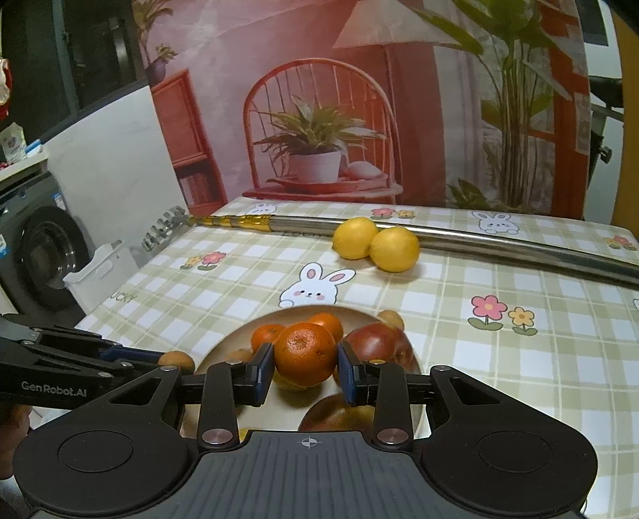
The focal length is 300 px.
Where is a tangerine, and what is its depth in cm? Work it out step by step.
Location: (304, 352)
Endpoints: (305, 322), (305, 387)
Apparent span = 387 − 322 = 65 px
Physical span ≈ 3.2 cm
Distance = focal length × physical span / apparent span = 300 × 3.2 / 65 = 14.8 cm
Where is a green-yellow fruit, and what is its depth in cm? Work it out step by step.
Location: (354, 236)
Endpoints: (344, 259), (362, 217)
Apparent span = √((362 − 344)² + (259 − 217)²) = 46 px
Physical span ≈ 5.9 cm
Distance = focal length × physical span / apparent span = 300 × 5.9 / 46 = 38.5 cm
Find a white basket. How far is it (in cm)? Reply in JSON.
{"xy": [112, 265], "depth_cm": 107.9}
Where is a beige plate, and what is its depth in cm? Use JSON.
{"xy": [282, 411], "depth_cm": 23.1}
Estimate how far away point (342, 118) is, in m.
0.639
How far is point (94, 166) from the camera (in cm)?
113.1
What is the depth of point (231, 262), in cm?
46.1
